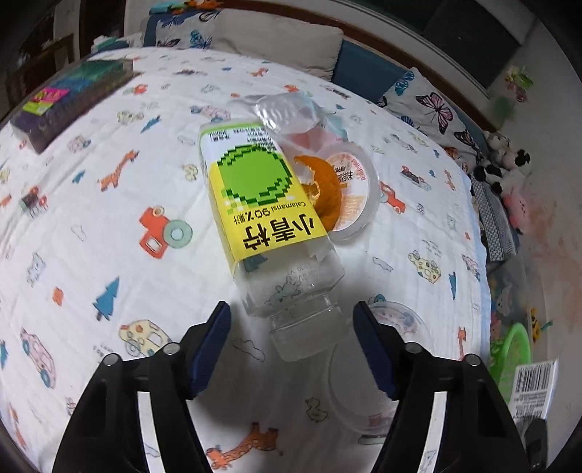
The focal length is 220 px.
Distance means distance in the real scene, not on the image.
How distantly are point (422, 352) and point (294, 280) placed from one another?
0.070 metres

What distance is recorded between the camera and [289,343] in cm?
12.4

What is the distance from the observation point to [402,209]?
0.219m

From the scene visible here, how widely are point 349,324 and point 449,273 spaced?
0.147 metres

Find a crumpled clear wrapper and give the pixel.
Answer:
(287, 113)

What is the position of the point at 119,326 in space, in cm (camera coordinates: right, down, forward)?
(-10.6, 4.8, 10.3)

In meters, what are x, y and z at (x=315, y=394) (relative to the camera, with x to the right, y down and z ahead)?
(0.016, 0.093, 0.119)

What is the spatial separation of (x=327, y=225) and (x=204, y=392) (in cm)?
12.7

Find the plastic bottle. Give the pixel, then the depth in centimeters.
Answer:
[269, 218], 11.2 centimeters

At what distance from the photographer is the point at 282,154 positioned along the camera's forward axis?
13.7 centimetres

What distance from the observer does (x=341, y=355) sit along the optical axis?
5.31 inches

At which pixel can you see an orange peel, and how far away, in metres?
(324, 189), 0.128 metres

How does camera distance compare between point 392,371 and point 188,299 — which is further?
point 188,299

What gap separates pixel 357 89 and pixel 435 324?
1.078 meters

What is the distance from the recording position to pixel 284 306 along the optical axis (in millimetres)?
119

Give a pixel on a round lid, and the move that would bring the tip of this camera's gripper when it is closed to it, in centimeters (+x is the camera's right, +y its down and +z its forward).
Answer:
(355, 189), offset (4.2, -7.3, 0.8)

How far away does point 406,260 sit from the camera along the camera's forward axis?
0.188 metres

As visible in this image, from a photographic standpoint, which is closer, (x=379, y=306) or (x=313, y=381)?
(x=313, y=381)

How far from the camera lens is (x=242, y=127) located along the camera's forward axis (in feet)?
0.453

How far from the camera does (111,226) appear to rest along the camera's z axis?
0.126m

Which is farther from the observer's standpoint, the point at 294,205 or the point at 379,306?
the point at 379,306
